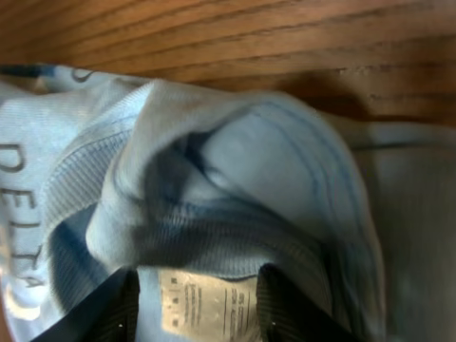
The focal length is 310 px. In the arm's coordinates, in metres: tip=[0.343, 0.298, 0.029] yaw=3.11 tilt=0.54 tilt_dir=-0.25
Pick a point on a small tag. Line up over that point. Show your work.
Small tag: at (209, 304)
Where the gripper would land: (203, 275)
Offset right in the image: about 0.000 m
Offset up in the image: about -0.015 m
Image right, in the arm's axes = (cos(yaw), sin(yaw)) = (cos(3.11), sin(3.11)) = (-1.000, 0.032)
Image up, in the arm's axes = (-sin(yaw), cos(yaw)) = (-0.032, -1.000)
Move = offset right * image right + offset up * image up = 0.000 * (-1.000, 0.032) + (-0.015) * (-0.032, -1.000) = (0.000, 0.015) m
New position = tip + move = (0.343, 0.298) + (0.000, 0.015) = (0.343, 0.313) m
Distance to move = sqrt(0.000^2 + 0.015^2) = 0.015 m
Lined up to begin with (within 0.02 m)? 0.015 < 0.02, so yes
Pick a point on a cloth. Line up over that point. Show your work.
Cloth: at (152, 175)
Where the gripper would land: (203, 275)
Offset right in the image: about -0.015 m
Offset up in the image: about 0.032 m
Image right, in the arm's axes = (cos(yaw), sin(yaw)) = (cos(3.11), sin(3.11)) = (-1.000, 0.032)
Image up, in the arm's axes = (-sin(yaw), cos(yaw)) = (-0.032, -1.000)
Move = offset right * image right + offset up * image up = -0.015 * (-1.000, 0.032) + 0.032 * (-0.032, -1.000) = (0.014, -0.032) m
New position = tip + move = (0.343, 0.298) + (0.014, -0.032) = (0.357, 0.266) m
Distance to move = sqrt(0.014^2 + (-0.032)^2) = 0.035 m
Lined up to begin with (within 0.02 m)? 0.035 >= 0.02, so no
